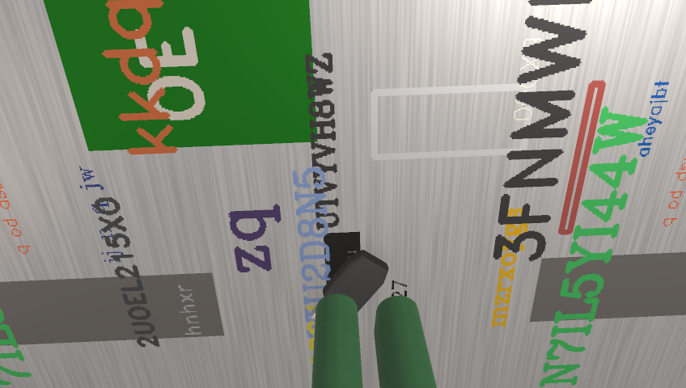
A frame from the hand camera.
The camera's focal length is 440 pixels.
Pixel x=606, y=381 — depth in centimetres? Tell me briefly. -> Roughly 21.3 cm.
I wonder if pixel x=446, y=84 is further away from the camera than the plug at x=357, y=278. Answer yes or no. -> No.
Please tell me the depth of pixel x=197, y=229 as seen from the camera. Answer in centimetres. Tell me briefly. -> Its depth is about 17.0 cm.
